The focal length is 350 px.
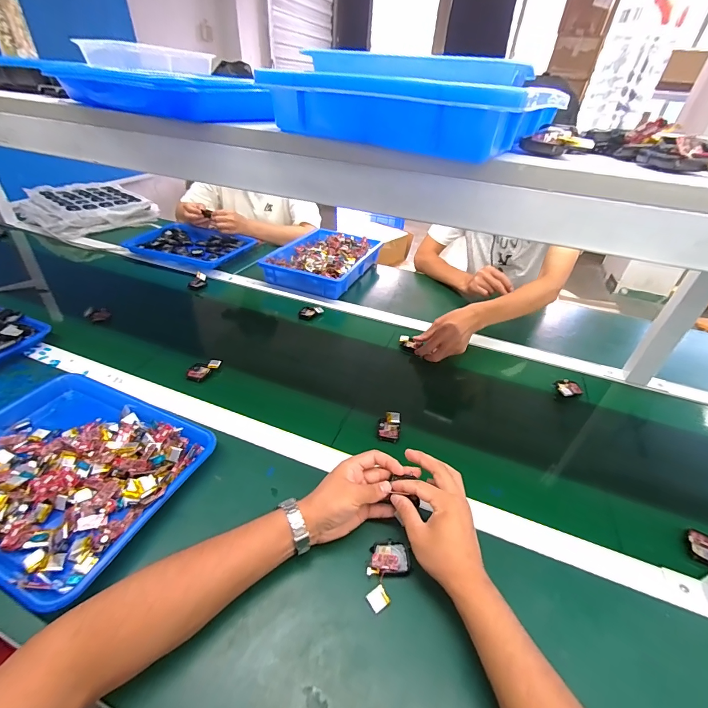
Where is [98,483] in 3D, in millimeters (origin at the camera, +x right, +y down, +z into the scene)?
(-327, 166, 452)

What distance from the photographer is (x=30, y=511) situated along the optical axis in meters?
0.43

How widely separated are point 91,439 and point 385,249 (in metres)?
2.22

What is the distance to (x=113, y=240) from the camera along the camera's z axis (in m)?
1.20

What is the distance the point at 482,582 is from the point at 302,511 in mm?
200

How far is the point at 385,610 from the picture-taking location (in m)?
0.38

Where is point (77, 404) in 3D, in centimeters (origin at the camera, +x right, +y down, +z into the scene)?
(-46.5, 8.5, 59.6)

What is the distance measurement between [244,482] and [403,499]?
230 millimetres

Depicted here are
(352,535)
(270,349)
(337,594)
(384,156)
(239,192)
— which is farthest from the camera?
(270,349)

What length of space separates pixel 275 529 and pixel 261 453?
5.90 inches

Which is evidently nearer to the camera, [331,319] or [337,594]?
[337,594]

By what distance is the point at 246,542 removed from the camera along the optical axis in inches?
14.68

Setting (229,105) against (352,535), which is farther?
(352,535)

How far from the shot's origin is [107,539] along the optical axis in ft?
1.36

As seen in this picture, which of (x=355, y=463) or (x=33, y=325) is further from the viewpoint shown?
(x=33, y=325)

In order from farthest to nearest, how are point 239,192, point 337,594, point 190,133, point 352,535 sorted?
1. point 239,192
2. point 352,535
3. point 337,594
4. point 190,133

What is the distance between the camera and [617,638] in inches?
15.10

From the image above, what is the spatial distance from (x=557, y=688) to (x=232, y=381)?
24.38 inches

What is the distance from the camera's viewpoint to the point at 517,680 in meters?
0.30

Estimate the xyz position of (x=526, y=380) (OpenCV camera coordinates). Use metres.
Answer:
(0.557, 0.086, 1.143)

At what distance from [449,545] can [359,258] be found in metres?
0.79

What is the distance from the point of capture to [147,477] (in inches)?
18.08

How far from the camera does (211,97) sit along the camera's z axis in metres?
0.30
